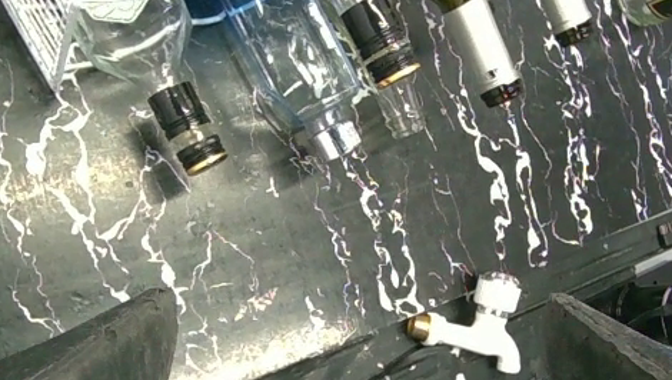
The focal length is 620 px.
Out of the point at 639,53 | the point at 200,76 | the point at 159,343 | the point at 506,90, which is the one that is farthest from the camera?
the point at 639,53

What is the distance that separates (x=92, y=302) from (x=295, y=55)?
208 mm

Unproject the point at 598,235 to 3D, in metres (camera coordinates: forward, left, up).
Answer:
(0.633, -0.276, -0.047)

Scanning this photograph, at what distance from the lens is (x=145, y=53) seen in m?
0.406

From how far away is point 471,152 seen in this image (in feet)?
1.863

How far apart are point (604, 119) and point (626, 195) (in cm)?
8.7

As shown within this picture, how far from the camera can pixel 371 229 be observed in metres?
0.506

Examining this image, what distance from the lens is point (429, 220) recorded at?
0.535 metres

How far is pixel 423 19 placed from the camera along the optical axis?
56.6cm

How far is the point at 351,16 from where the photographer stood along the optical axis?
353mm

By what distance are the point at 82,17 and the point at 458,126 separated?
328 mm

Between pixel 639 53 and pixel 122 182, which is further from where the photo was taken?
pixel 639 53

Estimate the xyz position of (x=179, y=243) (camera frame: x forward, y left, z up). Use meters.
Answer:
(0.434, 0.108, -0.038)

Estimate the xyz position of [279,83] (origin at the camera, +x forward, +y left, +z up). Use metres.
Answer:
(0.420, 0.037, 0.070)

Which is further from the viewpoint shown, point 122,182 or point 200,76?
point 200,76

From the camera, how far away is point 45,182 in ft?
1.317

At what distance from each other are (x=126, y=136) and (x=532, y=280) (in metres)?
0.384

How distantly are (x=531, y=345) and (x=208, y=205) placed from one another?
327mm

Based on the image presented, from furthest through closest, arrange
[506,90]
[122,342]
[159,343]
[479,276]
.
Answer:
[479,276], [506,90], [159,343], [122,342]

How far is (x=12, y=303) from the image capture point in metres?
0.380

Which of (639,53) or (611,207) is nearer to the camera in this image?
(611,207)

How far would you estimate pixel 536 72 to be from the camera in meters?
0.625

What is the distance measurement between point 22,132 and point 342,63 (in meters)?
0.209
